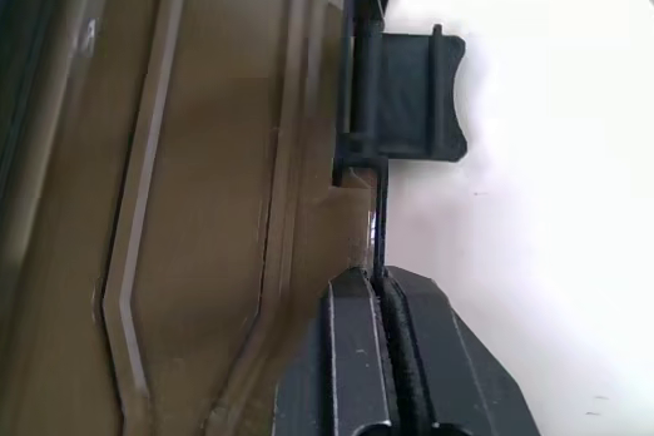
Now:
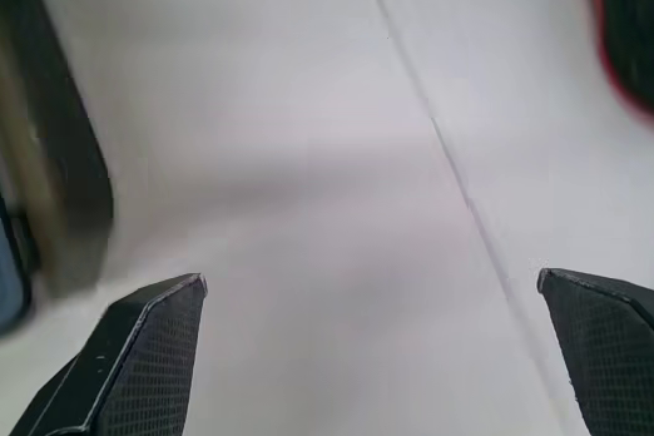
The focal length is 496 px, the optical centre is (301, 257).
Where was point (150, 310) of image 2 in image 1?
on the gripper
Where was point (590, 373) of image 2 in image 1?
on the gripper
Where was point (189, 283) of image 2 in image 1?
on the gripper
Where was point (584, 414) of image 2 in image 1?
on the gripper
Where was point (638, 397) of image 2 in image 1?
on the gripper
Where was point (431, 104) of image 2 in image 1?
out of view
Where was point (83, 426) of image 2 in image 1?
on the gripper
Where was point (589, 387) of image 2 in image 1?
on the gripper
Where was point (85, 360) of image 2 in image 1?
on the gripper
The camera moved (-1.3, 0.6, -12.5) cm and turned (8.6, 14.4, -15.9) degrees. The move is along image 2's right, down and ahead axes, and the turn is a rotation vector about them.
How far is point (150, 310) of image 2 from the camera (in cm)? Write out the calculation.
Match in image 1: it moves with the camera, so can't triangulate
Depth ≈ 7.5 cm
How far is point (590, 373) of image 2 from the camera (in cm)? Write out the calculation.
Match in image 1: it moves with the camera, so can't triangulate
Depth ≈ 8.4 cm
